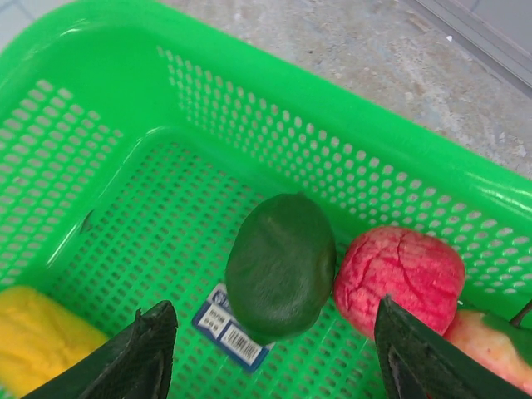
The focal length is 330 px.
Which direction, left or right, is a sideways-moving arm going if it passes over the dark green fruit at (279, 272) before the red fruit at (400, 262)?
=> Right
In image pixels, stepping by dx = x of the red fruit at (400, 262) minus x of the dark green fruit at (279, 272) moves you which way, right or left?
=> Right
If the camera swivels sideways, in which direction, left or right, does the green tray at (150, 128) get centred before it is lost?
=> Left
